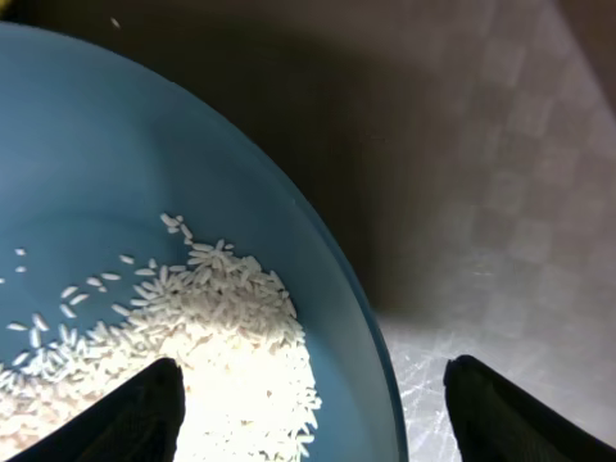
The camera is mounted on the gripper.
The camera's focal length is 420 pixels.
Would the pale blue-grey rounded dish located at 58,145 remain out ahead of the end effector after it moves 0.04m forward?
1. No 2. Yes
2
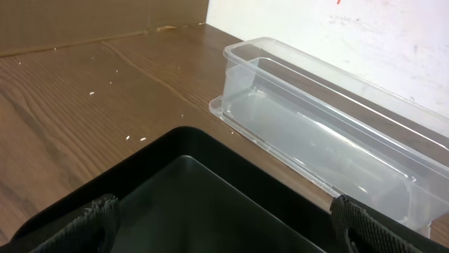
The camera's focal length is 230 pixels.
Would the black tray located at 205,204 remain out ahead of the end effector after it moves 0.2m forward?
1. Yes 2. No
2
